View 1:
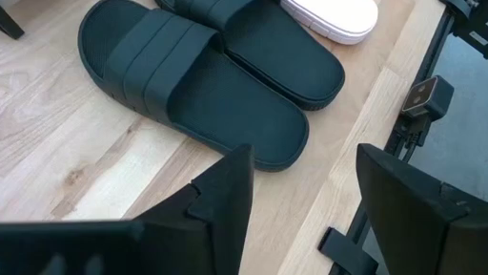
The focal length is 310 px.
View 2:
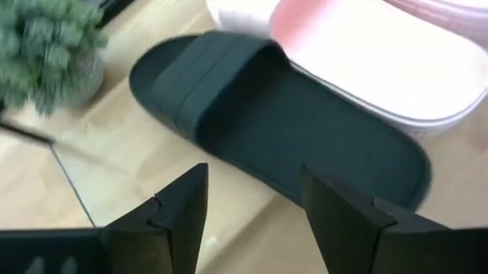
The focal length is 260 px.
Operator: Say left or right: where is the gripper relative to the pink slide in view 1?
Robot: left
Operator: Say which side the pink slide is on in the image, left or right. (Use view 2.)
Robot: right
